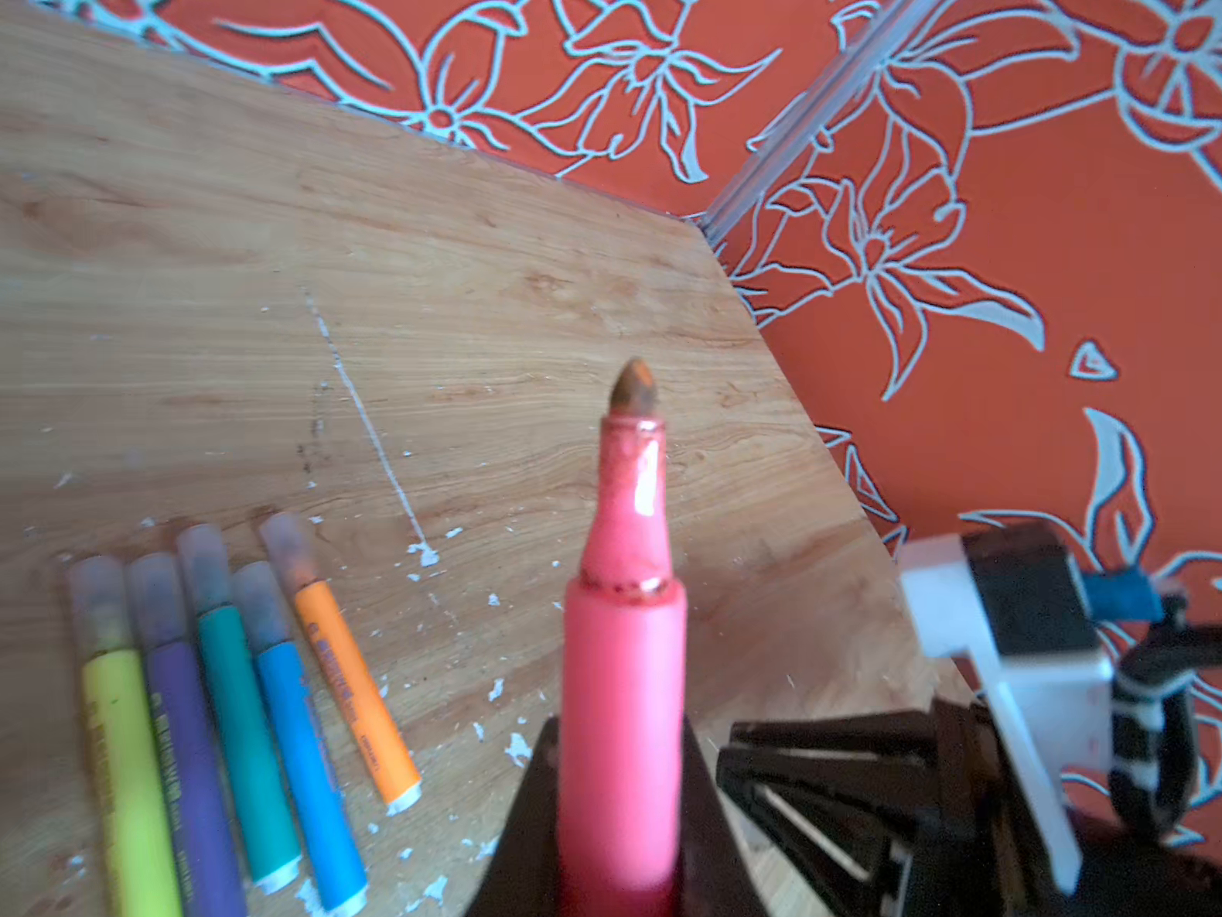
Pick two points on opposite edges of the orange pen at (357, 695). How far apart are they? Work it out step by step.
Actual span: about 13.5 cm
Edges: (274, 515), (409, 806)
Apparent span = sqrt((409 - 274)^2 + (806 - 515)^2) = 321 px
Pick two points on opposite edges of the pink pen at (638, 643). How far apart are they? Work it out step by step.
Actual span: about 1.4 cm
Edges: (565, 642), (684, 645)
Apparent span = sqrt((684 - 565)^2 + (645 - 642)^2) = 119 px
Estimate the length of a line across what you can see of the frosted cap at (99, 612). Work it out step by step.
Actual span: about 3.5 cm
Edges: (91, 558), (106, 652)
Apparent span = sqrt((106 - 91)^2 + (652 - 558)^2) = 95 px
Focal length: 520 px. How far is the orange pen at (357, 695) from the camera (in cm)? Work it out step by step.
Distance from the camera = focal length * actual span / apparent span = 520 * 13.5 / 321 = 21.9 cm
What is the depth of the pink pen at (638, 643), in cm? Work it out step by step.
Distance from the camera = focal length * actual span / apparent span = 520 * 1.4 / 119 = 6.1 cm
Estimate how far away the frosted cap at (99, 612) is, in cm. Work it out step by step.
Distance from the camera = focal length * actual span / apparent span = 520 * 3.5 / 95 = 19.2 cm
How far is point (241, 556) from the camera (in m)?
0.24
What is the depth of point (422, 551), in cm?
28.7
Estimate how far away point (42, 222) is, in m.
0.26
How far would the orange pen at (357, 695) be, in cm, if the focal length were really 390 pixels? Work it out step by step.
Distance from the camera = focal length * actual span / apparent span = 390 * 13.5 / 321 = 16.4 cm
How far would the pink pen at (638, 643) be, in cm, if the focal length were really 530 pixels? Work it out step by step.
Distance from the camera = focal length * actual span / apparent span = 530 * 1.4 / 119 = 6.2 cm
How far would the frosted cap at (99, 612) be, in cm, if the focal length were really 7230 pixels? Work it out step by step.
Distance from the camera = focal length * actual span / apparent span = 7230 * 3.5 / 95 = 266.4 cm
